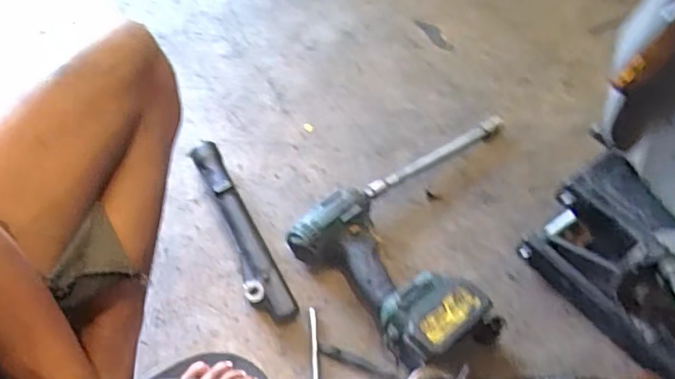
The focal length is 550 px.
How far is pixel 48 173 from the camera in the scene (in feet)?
1.431

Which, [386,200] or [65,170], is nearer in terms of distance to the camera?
[65,170]

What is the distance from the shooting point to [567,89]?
0.987 m

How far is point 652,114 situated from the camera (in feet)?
2.060

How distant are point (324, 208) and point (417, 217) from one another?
148 mm

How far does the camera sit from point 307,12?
3.433ft

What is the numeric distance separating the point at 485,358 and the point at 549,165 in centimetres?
34.7

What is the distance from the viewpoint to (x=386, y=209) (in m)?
0.801

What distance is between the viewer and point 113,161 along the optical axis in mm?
472

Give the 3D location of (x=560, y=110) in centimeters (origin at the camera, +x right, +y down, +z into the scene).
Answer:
(36.2, -12.8, 95.0)

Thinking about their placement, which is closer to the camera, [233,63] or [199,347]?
[199,347]

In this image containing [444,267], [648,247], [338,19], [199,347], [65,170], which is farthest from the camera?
[338,19]

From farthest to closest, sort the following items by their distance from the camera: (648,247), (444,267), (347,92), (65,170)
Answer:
(347,92)
(444,267)
(648,247)
(65,170)

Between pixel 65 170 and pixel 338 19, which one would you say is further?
pixel 338 19

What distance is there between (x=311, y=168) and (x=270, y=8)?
0.390 m

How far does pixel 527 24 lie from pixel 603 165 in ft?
1.773

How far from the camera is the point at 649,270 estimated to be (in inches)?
21.73

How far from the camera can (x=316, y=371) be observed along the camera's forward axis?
677 mm

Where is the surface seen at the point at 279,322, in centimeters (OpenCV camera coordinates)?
(-7.5, 17.1, 70.3)

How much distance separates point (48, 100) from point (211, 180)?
14.70 inches

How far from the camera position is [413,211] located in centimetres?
80.9

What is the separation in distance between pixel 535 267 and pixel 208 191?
1.542 ft

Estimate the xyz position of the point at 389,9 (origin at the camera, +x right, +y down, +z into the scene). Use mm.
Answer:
(97, -345, 1079)
